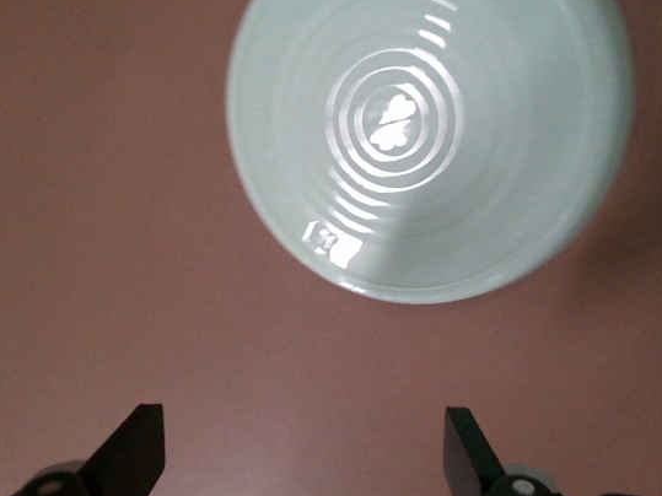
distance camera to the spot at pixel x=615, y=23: 171mm.
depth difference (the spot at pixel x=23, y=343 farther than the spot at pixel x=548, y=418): 159mm.
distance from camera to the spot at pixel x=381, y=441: 281mm.
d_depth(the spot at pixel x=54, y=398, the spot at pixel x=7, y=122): 84mm.
